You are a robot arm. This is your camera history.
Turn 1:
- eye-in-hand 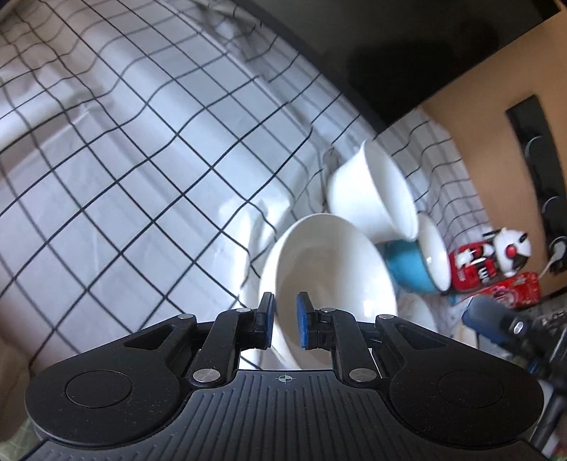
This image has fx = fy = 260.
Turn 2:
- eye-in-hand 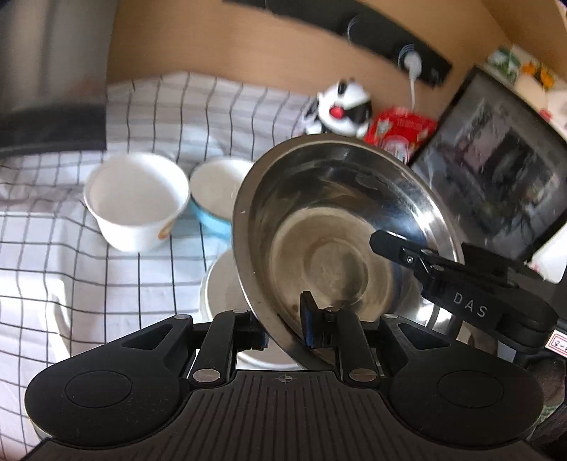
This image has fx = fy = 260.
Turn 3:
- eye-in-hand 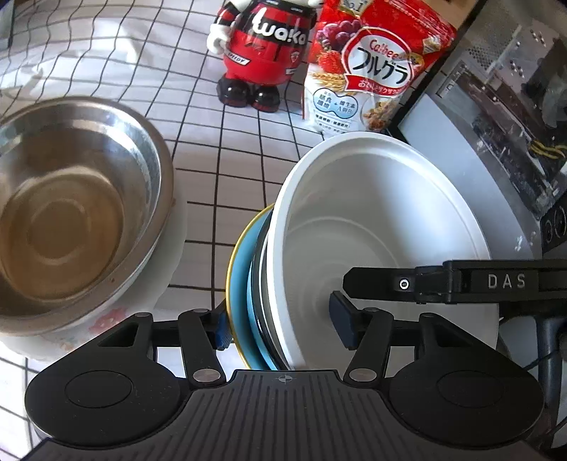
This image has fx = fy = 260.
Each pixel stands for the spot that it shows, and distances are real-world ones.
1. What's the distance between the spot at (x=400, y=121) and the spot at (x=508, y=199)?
Approximately 24.0 cm.
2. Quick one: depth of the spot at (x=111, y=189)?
Somewhere near 16.4 cm.
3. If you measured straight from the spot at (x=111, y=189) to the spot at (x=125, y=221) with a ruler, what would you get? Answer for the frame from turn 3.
It's about 3.1 cm.
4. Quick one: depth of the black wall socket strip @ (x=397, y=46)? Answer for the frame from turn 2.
Roughly 37.2 cm.
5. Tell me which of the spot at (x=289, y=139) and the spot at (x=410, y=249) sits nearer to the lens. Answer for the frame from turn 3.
The spot at (x=410, y=249) is closer.
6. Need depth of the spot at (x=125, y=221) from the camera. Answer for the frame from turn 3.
16.0 cm from the camera.
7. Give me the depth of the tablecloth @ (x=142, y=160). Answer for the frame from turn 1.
22.1 cm or so.
